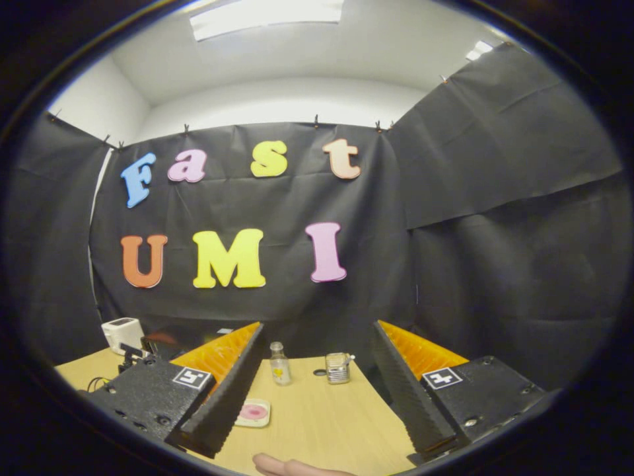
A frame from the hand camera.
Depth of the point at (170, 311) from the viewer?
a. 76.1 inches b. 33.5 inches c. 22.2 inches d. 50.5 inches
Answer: b
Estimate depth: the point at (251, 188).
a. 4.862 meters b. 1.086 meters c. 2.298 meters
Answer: b
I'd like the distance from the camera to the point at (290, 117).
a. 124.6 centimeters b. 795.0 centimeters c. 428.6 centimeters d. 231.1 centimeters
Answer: a
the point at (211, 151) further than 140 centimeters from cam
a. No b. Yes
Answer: a
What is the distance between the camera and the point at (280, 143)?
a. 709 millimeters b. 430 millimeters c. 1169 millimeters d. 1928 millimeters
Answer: c
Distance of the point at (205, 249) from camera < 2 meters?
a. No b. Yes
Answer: b
